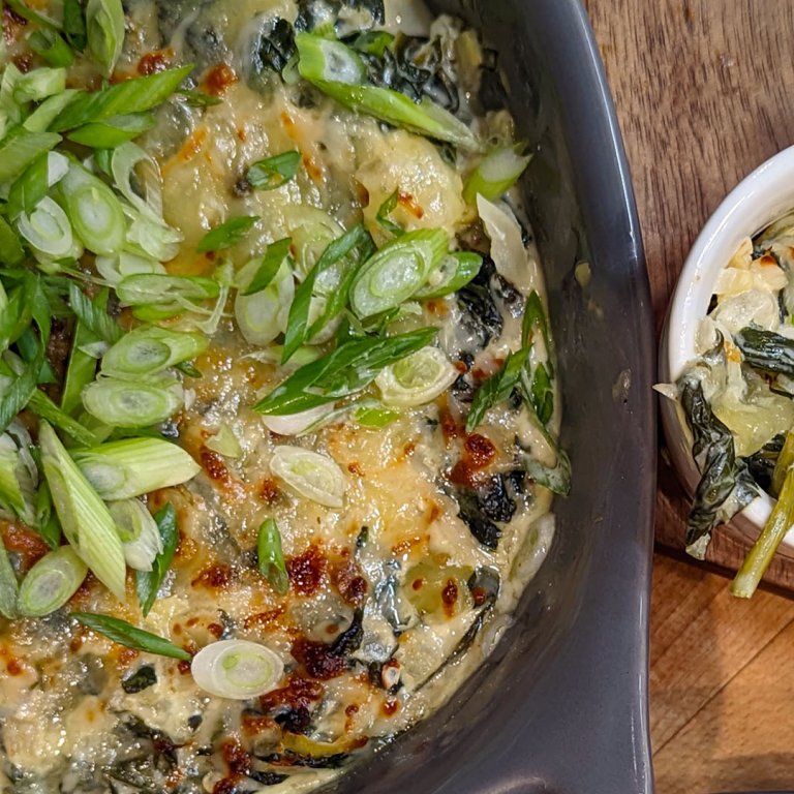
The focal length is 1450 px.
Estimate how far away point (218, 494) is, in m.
0.33
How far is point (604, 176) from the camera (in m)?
0.32
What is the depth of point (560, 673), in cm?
33.1
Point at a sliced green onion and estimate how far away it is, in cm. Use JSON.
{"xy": [341, 371], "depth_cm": 31.8}
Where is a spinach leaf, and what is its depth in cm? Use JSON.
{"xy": [713, 469], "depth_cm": 32.8}
